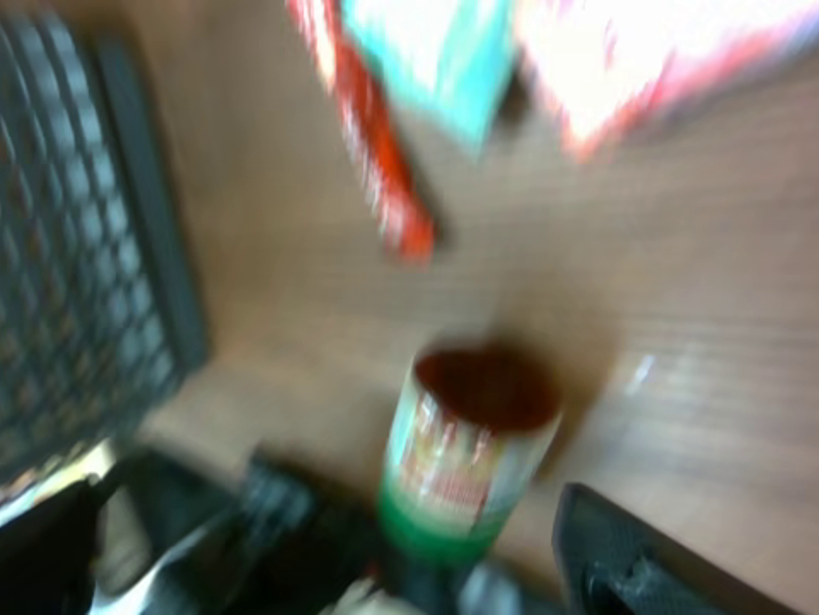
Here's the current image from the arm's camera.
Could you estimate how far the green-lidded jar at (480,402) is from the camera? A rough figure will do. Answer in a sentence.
From the viewpoint of this photo, the green-lidded jar at (480,402) is 23 cm away.
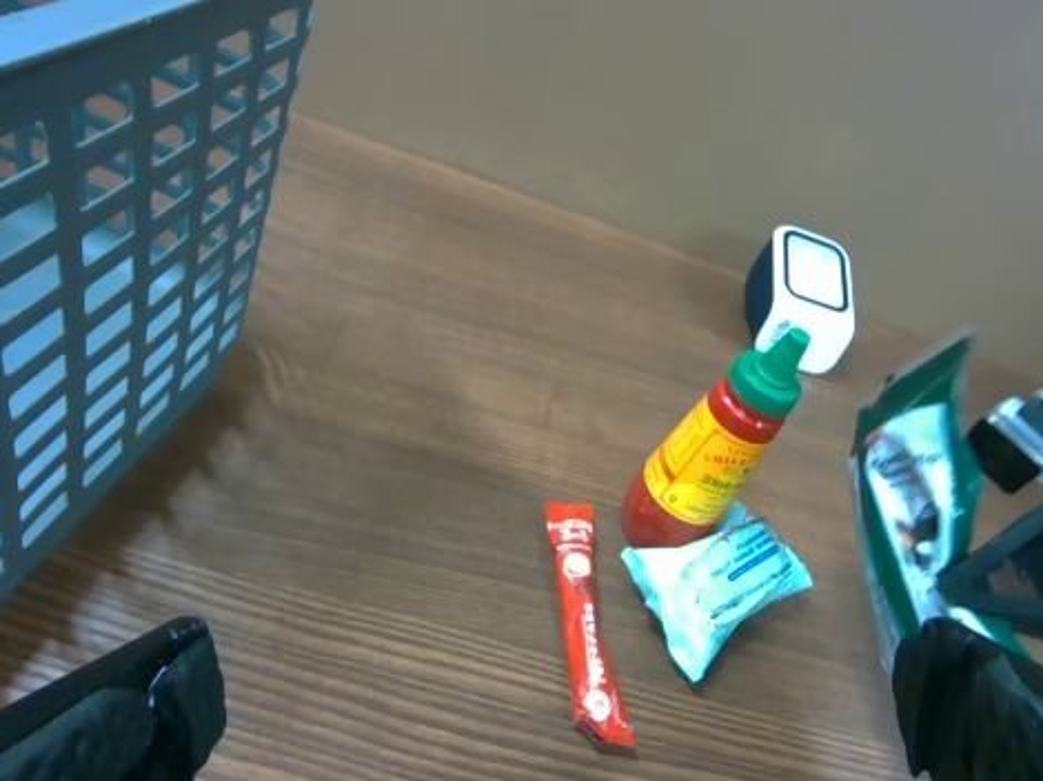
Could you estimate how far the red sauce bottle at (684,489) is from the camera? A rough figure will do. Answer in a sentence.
From the viewpoint of this photo, the red sauce bottle at (684,489) is 44 cm away.
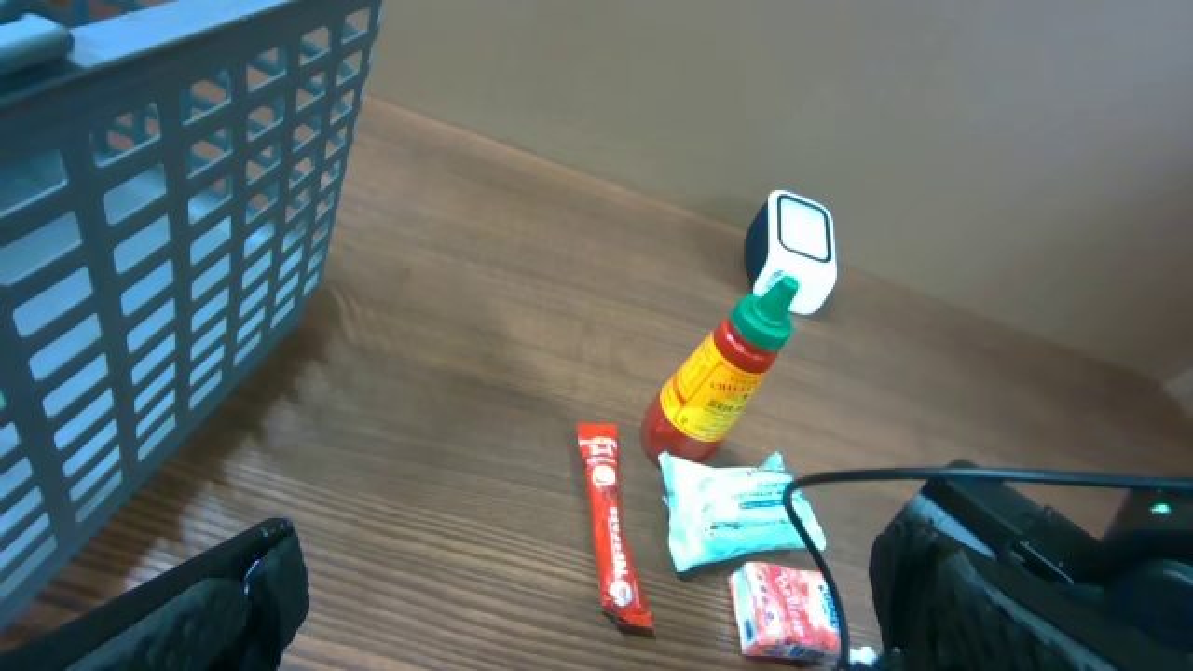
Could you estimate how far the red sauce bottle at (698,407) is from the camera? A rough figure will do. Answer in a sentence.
From the viewpoint of this photo, the red sauce bottle at (698,407) is 44 cm away.
